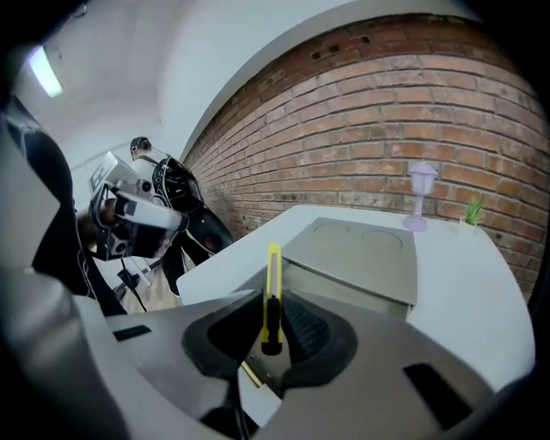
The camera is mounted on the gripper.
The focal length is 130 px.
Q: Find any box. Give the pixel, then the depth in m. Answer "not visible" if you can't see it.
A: (360, 258), 0.19 m
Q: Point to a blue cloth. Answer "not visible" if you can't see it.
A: not visible
